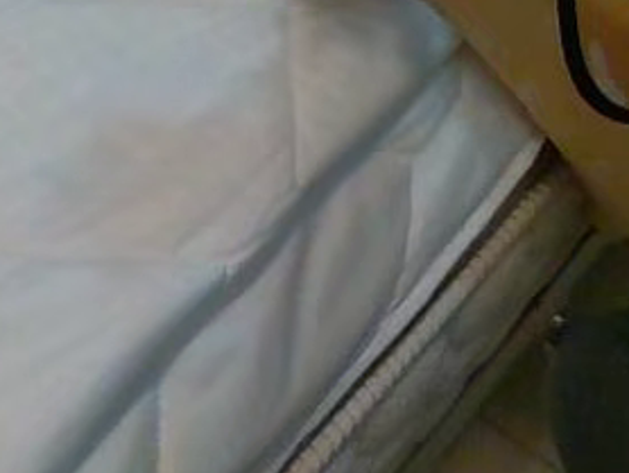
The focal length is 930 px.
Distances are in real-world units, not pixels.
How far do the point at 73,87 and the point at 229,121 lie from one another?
0.185 ft

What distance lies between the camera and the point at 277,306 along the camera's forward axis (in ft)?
1.031

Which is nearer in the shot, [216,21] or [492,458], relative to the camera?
[216,21]

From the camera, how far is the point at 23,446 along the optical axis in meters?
0.257

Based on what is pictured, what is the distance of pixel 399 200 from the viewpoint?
0.350 m

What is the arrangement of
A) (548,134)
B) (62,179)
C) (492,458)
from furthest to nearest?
(492,458)
(548,134)
(62,179)

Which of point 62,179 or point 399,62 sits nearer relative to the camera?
point 62,179

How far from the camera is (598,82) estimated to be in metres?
0.382

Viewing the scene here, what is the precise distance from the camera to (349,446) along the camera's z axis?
38.4 centimetres

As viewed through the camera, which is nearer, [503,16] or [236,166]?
[236,166]

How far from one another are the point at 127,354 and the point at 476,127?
172 millimetres

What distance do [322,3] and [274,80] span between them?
0.040 meters

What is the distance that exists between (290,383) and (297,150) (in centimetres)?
8.0

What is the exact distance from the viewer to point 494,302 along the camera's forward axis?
44.7cm

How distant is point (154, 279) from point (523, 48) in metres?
0.170

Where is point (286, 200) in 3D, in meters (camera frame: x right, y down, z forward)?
(-0.010, -0.012, 0.315)

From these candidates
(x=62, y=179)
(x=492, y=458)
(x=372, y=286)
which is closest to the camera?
(x=62, y=179)

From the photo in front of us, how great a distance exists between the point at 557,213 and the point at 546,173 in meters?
0.031

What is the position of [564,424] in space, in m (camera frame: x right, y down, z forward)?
(0.026, 0.020, 0.102)

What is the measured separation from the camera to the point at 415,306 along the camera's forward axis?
1.214ft

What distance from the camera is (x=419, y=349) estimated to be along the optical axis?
394 millimetres

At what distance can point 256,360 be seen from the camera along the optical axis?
0.310 m

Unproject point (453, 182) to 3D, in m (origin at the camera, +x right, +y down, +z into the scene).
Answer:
(0.052, -0.020, 0.369)
